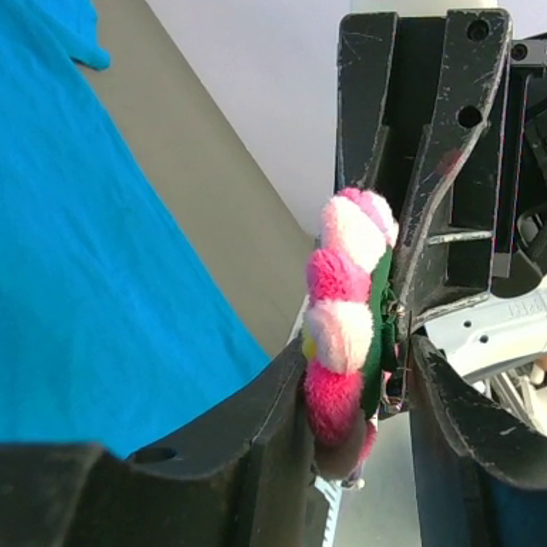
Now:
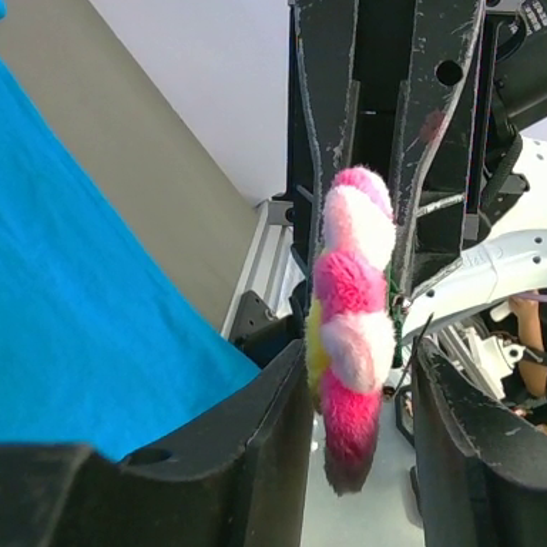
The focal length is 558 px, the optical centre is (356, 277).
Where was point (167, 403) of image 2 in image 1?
hidden
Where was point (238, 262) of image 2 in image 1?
[298, 298]
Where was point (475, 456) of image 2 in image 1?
on the gripper
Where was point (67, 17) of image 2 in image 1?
[160, 66]
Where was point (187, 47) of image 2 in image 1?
[264, 94]
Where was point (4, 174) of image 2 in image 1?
[98, 207]
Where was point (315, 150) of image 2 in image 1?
moved
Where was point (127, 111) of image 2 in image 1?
[206, 152]
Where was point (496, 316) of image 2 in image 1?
out of view
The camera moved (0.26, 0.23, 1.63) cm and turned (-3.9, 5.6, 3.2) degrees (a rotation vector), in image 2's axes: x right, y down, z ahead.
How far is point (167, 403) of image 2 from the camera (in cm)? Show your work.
Match in image 1: hidden, so can't triangulate
Estimated depth ~ 42.1 cm
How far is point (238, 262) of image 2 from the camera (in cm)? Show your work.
Match in image 1: (298, 298)
Lens distortion: small
With the camera's turn undone = (298, 298) rotated by (3.9, -5.6, -3.2) degrees = (242, 265)
Disparity in x = 242 - 238 = 4 px, too small to triangulate
Estimated depth ~ 63.7 cm
